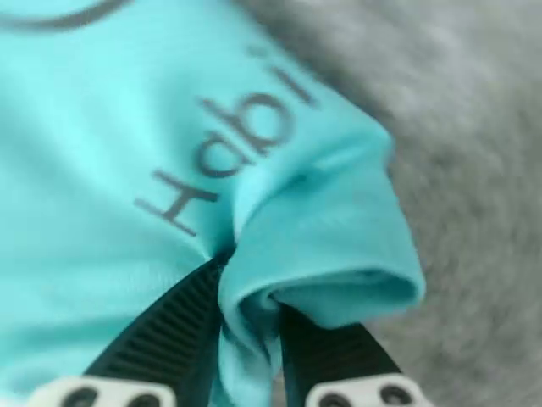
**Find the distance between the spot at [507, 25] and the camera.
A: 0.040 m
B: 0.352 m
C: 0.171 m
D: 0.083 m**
D: 0.083 m

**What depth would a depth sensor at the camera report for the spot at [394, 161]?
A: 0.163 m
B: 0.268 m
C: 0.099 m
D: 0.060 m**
C: 0.099 m

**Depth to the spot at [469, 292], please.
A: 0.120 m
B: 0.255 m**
A: 0.120 m

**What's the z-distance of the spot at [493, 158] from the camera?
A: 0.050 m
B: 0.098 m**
B: 0.098 m

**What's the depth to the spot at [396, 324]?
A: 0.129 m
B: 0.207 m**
A: 0.129 m

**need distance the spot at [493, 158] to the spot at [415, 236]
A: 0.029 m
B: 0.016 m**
A: 0.029 m

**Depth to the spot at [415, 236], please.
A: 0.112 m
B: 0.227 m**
A: 0.112 m

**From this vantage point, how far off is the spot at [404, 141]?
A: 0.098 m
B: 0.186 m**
A: 0.098 m

